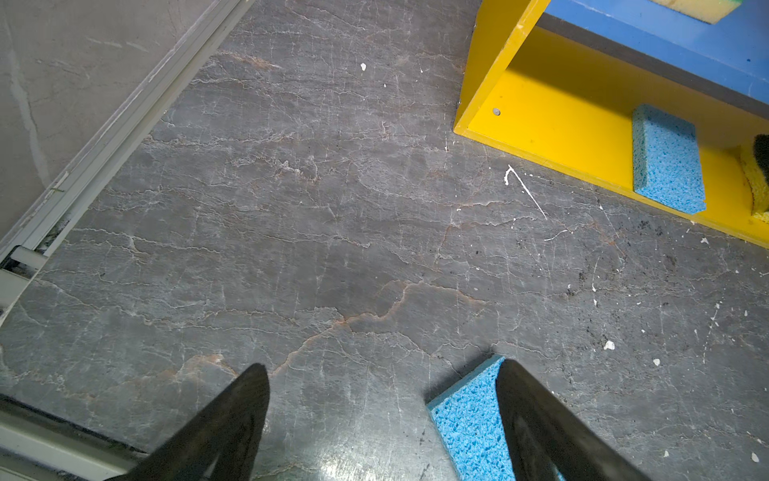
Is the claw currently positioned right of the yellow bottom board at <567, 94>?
nope
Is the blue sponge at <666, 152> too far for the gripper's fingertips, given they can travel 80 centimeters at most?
nope
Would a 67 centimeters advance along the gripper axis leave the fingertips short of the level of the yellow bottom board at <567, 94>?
nope
